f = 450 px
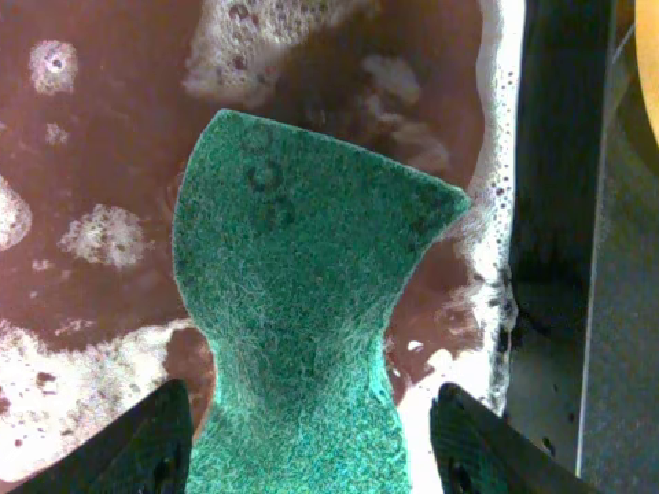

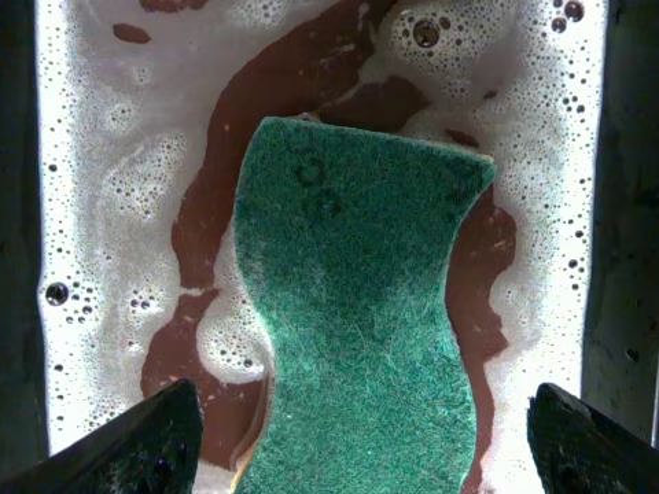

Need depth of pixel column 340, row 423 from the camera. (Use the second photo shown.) It's roughly 127 mm from the lens.
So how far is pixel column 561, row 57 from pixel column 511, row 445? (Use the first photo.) I'd say 96 mm.
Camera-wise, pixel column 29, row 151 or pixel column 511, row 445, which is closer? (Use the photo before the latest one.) Looks like pixel column 511, row 445.
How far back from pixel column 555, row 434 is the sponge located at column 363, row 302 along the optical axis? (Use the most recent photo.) Roughly 43 mm.
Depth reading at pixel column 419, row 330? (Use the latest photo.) Pixel column 419, row 330 sits about 126 mm away.
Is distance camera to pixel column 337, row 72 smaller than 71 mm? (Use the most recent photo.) no
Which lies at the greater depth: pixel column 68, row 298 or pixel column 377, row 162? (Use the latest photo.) Looks like pixel column 68, row 298.
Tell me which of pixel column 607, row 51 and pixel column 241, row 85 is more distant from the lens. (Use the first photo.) Pixel column 241, row 85 is more distant.
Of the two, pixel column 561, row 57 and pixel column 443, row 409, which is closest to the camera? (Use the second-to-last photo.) I'd say pixel column 443, row 409.
